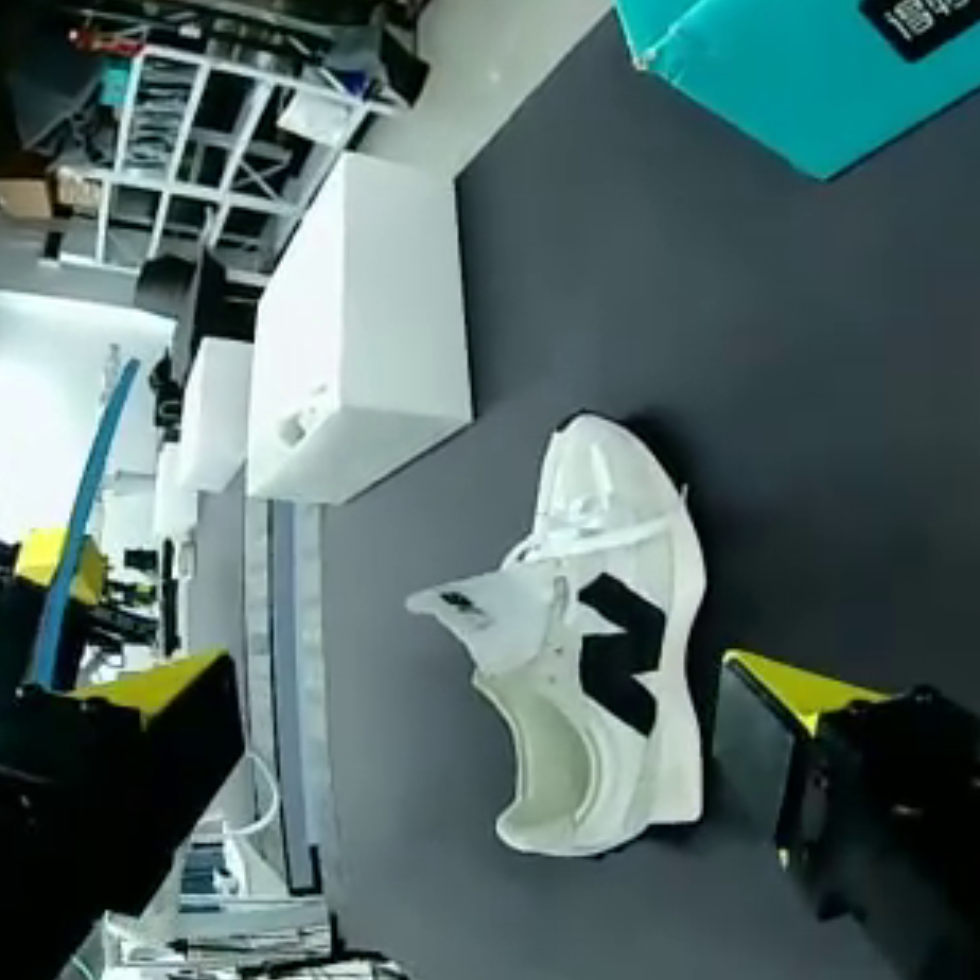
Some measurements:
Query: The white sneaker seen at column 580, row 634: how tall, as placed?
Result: 143 mm
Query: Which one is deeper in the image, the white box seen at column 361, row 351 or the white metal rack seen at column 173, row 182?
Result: the white metal rack
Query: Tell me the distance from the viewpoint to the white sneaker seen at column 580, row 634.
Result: 367 mm
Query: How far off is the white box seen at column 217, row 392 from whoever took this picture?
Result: 1583 mm
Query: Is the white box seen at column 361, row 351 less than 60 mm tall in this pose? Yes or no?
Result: no
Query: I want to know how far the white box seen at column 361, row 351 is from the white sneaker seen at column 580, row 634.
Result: 349 mm
